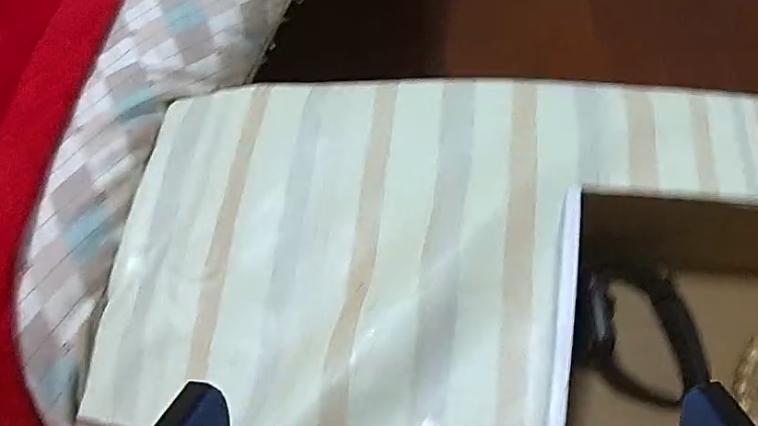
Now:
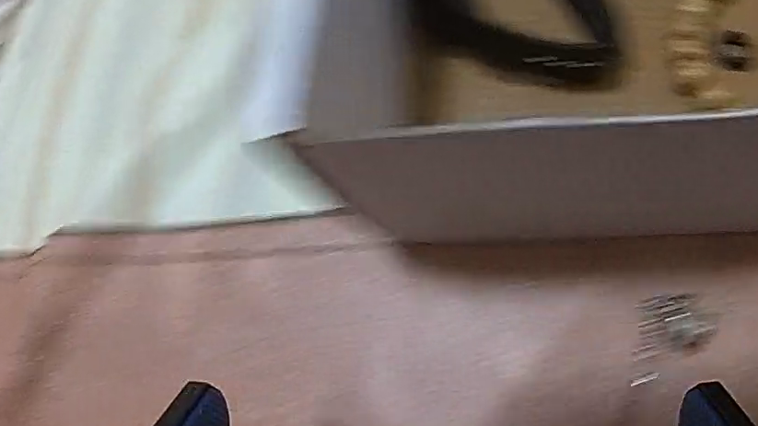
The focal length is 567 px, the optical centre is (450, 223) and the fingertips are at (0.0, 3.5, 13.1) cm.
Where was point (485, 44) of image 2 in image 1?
[614, 375]
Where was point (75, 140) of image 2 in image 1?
[236, 361]
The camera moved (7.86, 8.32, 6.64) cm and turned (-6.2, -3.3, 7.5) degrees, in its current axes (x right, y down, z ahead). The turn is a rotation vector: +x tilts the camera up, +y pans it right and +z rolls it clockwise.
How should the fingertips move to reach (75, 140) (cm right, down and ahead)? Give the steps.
Match in image 1: (236, 361)
Lens distortion: too large to triangulate
Depth ~ 20.1 cm
Right of the camera ~ -16.0 cm
Down from the camera ~ -3.5 cm
From the fingertips = (right, down, depth) - fingertips = (-16.0, -3.5, 20.1) - (0.0, 3.5, 13.1) = (-16.0, -7.0, 7.0) cm
If I closed now, would that point be between the fingertips? no
